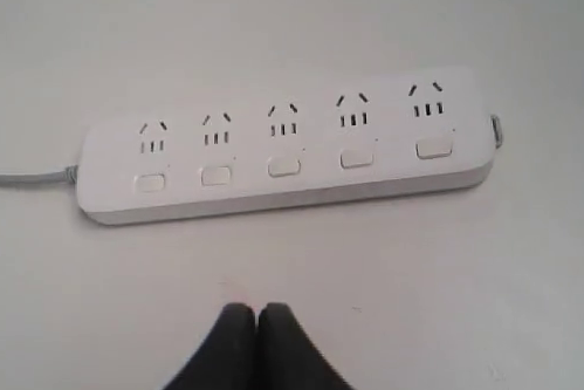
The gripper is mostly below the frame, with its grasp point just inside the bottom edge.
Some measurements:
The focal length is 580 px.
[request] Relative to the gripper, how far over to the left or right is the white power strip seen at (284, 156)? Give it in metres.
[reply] 0.021 to the right
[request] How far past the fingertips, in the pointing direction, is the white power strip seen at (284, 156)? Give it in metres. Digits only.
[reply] 0.214
